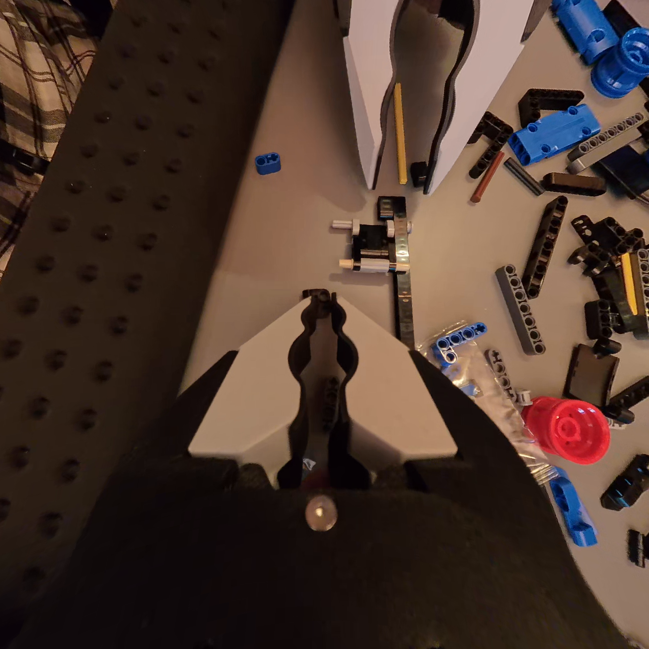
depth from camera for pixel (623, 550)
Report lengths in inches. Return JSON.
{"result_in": 5.8}

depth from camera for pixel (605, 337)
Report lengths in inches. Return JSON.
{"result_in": 6.2}

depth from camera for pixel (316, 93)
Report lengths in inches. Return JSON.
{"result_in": 7.1}

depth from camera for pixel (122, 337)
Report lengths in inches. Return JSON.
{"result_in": 5.1}

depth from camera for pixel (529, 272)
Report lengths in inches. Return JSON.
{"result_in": 6.4}

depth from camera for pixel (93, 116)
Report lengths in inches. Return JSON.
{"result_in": 5.8}

